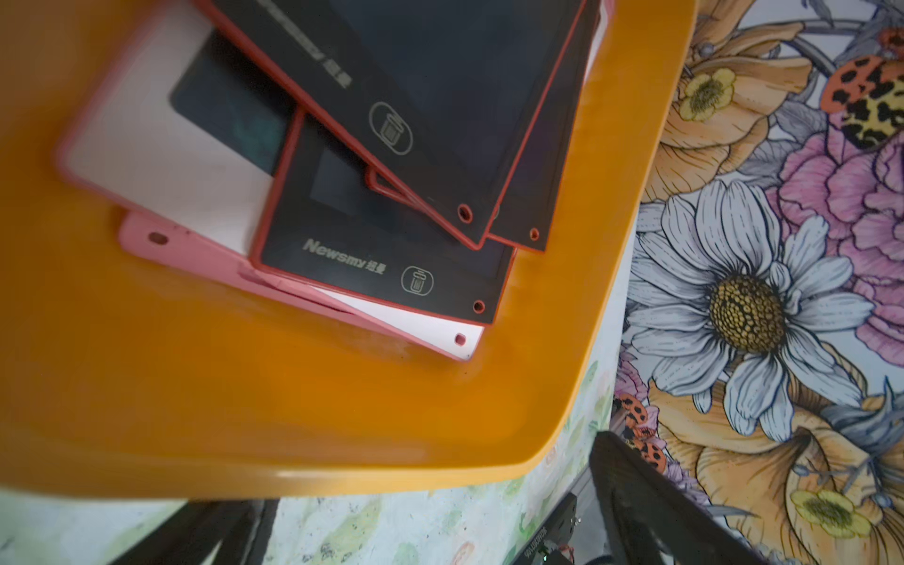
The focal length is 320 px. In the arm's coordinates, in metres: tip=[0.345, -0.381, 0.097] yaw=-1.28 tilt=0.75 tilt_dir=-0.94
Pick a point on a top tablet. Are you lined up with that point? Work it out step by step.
Top tablet: pixel (422, 79)
Going straight down, the gripper lands at: (350, 369)
Offset right in the image ≈ 0.036 m
Offset up in the image ≈ 0.113 m
Image right, in the arm's axes = (cos(yaw), sin(yaw)) = (cos(-1.28), sin(-1.28)) = (0.287, -0.958)
Image up, in the arm's axes = (-sin(yaw), cos(yaw)) = (0.958, 0.287)
Move = offset right · image right + offset up · image up = 0.036 · (0.287, -0.958) + 0.113 · (0.958, 0.287) = (0.119, -0.002) m
New position = tip + move = (0.345, -0.381) + (0.119, -0.002) = (0.464, -0.383) m
Distance to move = √(0.119² + (-0.002)²) = 0.119 m
Lined up (within 0.02 m)? 0.119 ≥ 0.02, so no
